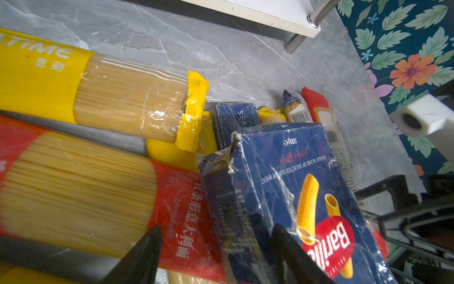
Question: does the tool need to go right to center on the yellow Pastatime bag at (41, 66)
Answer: No

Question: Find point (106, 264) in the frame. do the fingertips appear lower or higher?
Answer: Higher

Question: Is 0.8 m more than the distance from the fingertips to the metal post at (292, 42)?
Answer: Yes

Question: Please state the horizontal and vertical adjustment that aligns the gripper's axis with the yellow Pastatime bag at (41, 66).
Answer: Left 15.8 cm, then up 8.2 cm

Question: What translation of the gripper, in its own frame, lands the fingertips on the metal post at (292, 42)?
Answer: Right 17.1 cm, then up 11.7 cm, then forward 34.6 cm

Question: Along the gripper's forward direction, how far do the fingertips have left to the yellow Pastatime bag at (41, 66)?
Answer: 9.9 cm

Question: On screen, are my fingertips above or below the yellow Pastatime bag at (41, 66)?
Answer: Below

